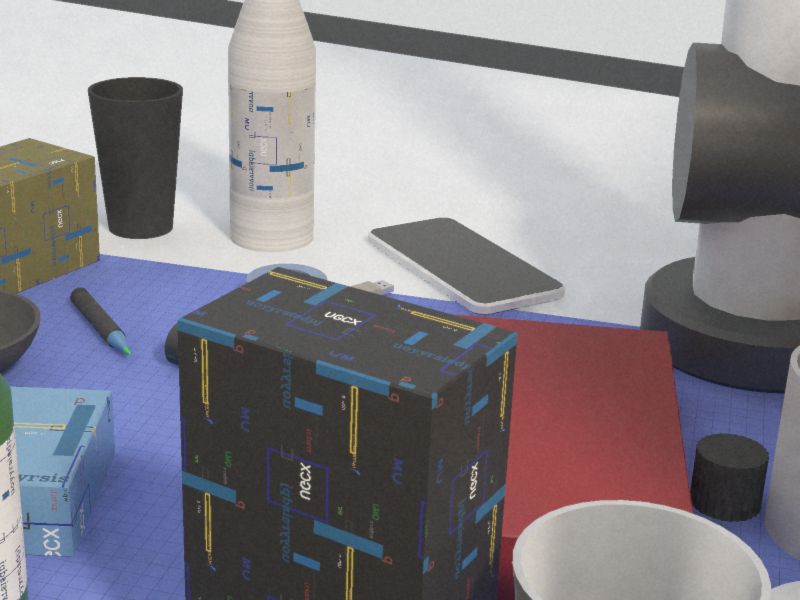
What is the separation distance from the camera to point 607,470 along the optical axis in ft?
2.149

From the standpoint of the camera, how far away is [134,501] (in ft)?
2.230

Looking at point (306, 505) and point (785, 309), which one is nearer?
point (306, 505)

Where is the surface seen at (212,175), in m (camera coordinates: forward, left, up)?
(1.133, 0.151, 0.101)

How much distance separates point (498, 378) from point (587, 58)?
4.866 metres

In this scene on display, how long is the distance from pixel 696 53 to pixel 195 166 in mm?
494

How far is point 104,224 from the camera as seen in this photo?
102.3cm

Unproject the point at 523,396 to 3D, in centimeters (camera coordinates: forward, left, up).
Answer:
(72.1, -6.3, -5.0)

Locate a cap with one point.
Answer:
(729, 477)

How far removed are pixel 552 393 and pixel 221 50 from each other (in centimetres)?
89.6

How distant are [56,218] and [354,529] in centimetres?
50.5

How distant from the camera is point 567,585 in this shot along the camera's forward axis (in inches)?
20.46

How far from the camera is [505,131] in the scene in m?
1.278

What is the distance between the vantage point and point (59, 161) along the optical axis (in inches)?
35.97

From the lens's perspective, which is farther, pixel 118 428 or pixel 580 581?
pixel 118 428

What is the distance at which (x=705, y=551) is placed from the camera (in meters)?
0.508

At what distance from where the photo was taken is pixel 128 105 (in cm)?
95.0

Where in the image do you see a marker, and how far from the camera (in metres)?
(99, 319), 0.845 metres

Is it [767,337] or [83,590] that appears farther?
[767,337]
